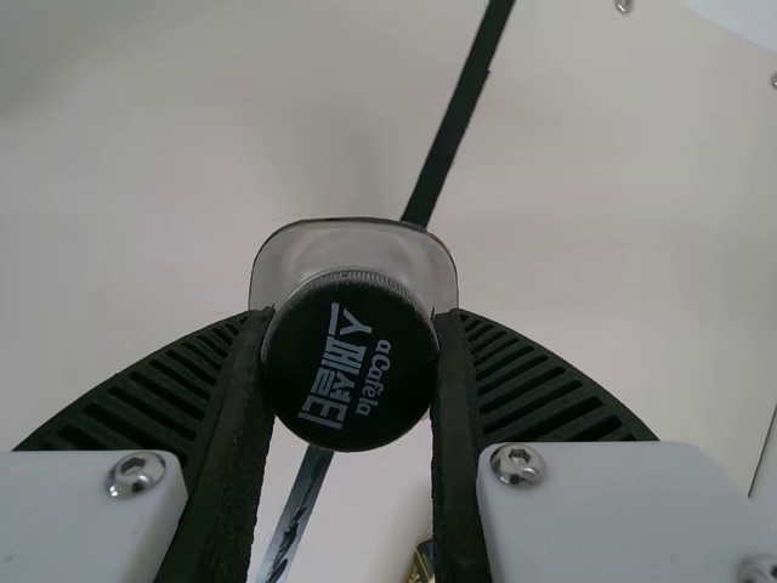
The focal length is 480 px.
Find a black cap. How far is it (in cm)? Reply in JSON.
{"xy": [349, 349], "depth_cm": 10.0}
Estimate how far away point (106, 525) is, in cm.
5.6
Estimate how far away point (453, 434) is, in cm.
7.8
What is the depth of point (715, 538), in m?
0.053
